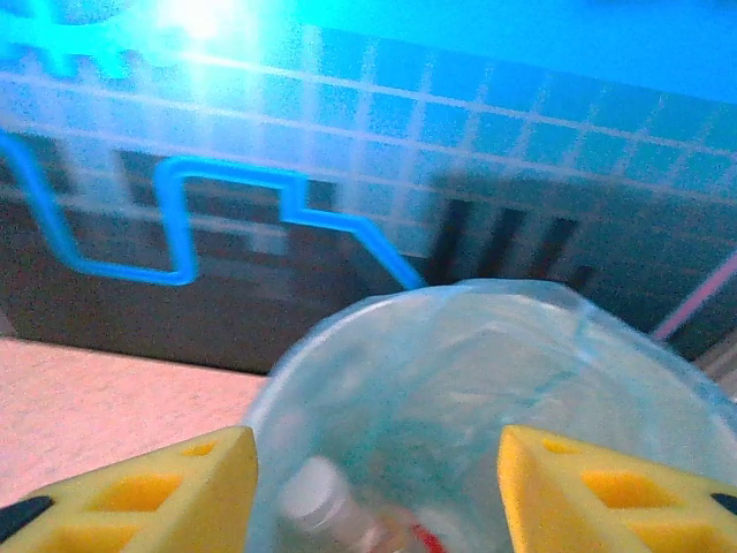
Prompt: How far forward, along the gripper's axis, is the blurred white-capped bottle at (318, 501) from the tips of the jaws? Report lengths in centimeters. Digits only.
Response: 9.5

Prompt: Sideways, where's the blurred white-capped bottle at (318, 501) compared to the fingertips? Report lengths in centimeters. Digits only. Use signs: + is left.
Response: 3.0

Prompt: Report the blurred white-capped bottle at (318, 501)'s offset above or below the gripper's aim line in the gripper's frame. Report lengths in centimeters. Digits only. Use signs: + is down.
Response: 14.1

